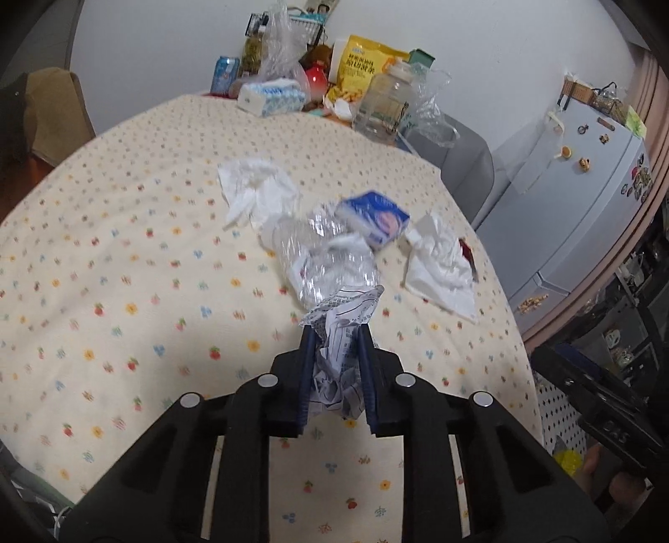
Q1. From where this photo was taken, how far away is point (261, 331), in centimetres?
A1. roughly 16.5 centimetres

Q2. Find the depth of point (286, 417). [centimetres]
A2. roughly 6.5 centimetres

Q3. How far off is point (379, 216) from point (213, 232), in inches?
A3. roughly 5.8 inches

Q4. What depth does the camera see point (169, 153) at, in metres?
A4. roughly 0.268 metres

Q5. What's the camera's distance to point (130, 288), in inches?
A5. roughly 5.5 inches

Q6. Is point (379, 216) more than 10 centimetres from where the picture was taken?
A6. yep

